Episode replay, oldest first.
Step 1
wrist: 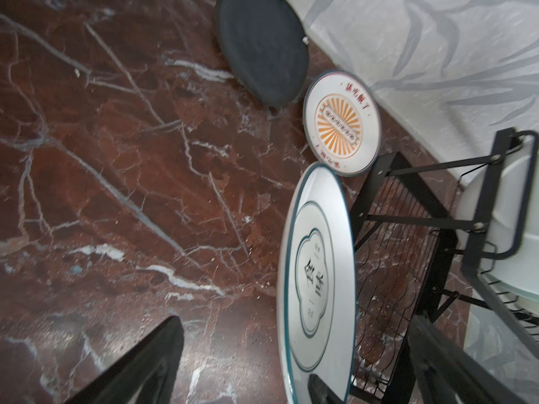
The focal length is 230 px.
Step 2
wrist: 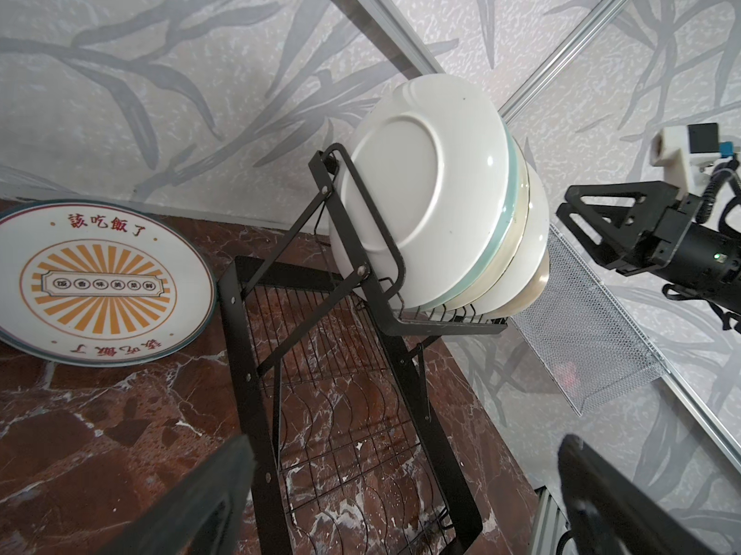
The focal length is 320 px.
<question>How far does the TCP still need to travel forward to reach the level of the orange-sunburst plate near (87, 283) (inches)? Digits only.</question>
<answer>9</answer>
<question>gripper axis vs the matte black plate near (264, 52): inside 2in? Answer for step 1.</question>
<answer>no</answer>
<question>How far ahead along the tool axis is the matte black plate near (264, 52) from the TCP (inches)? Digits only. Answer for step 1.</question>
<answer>16</answer>
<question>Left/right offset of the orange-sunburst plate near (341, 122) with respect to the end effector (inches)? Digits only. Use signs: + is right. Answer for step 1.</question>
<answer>4</answer>
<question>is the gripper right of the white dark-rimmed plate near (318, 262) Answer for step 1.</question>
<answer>no</answer>
